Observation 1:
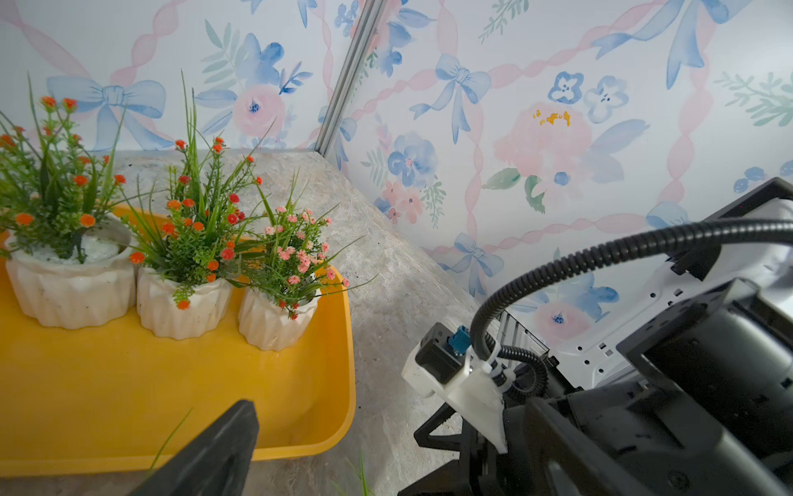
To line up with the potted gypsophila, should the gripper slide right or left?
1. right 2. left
2
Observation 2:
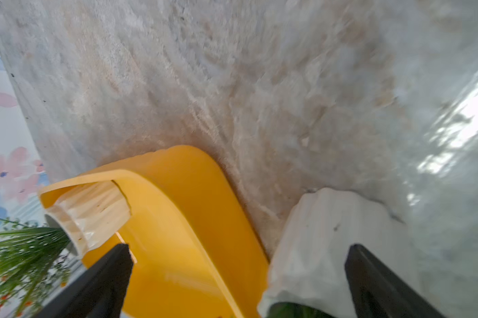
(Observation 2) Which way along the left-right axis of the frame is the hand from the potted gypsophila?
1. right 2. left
1
